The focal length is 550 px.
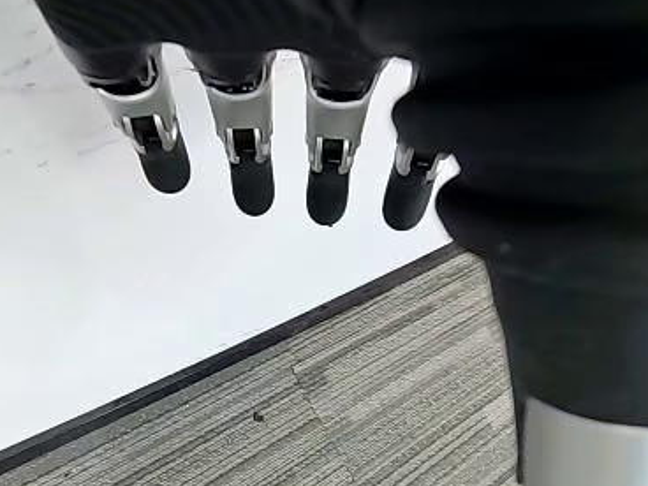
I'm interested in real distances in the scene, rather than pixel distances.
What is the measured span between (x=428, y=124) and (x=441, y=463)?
76.0 cm

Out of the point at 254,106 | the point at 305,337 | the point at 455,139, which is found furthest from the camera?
the point at 305,337

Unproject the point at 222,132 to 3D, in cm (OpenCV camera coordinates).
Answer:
(-2.8, -3.0, 16.1)

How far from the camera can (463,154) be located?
0.073 meters

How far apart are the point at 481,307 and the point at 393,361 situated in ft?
0.768

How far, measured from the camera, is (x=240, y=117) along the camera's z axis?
6.07 inches

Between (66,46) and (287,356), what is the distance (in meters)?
0.653

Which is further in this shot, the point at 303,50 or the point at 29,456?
the point at 29,456

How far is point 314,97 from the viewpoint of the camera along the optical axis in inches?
5.80

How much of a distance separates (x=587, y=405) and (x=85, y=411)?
0.554 meters

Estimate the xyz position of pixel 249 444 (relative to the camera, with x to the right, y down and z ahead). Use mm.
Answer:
(-89, 240, 628)

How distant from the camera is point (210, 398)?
0.635 m

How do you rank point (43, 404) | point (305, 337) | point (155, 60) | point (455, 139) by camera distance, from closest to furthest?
1. point (455, 139)
2. point (155, 60)
3. point (43, 404)
4. point (305, 337)

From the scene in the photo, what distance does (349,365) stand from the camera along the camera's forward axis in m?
0.753

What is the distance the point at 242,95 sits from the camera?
0.474 feet

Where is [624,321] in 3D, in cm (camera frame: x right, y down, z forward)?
(3.4, 0.9, 6.4)

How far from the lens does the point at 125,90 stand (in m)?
0.116

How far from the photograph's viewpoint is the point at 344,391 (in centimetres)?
72.9

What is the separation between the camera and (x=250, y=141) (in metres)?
0.163

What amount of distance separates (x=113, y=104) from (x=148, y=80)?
0.012 m

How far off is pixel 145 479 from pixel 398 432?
13.79 inches

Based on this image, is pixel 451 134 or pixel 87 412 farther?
pixel 87 412

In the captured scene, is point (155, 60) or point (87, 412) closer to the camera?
point (155, 60)
